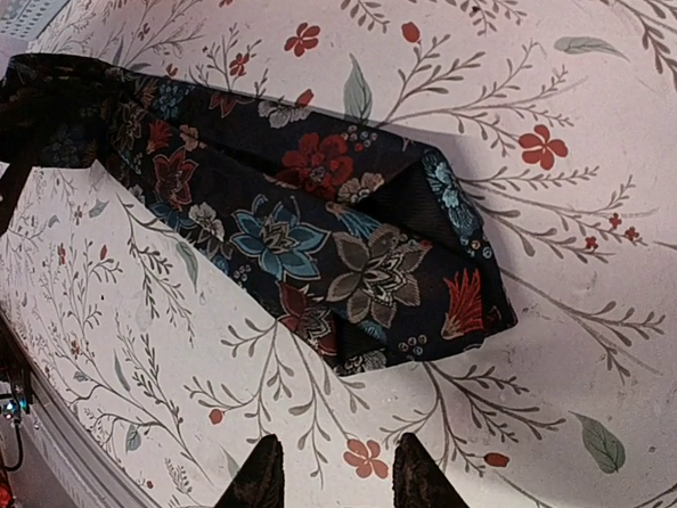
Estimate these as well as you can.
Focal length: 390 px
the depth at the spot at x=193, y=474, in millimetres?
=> 180 millimetres from the camera.
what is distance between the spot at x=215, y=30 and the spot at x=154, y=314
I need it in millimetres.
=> Estimated: 155 millimetres.
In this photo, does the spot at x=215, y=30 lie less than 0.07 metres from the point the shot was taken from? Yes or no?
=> No.
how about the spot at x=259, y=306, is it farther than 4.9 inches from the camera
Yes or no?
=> Yes.
